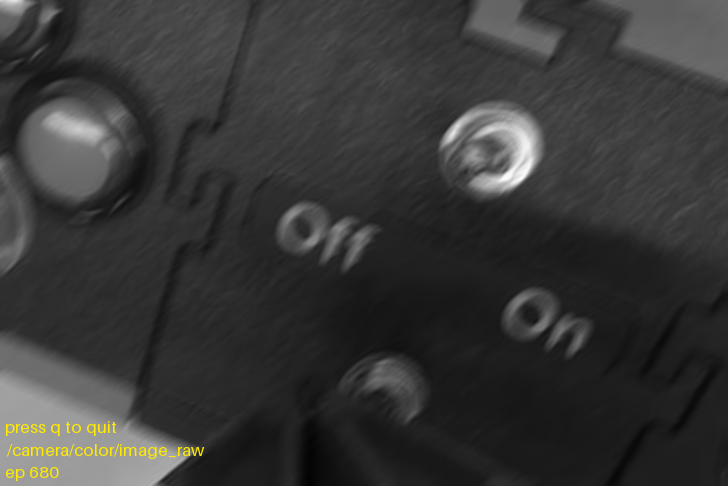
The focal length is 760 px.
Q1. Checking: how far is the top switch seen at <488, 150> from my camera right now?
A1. 0.14 m, roughly.

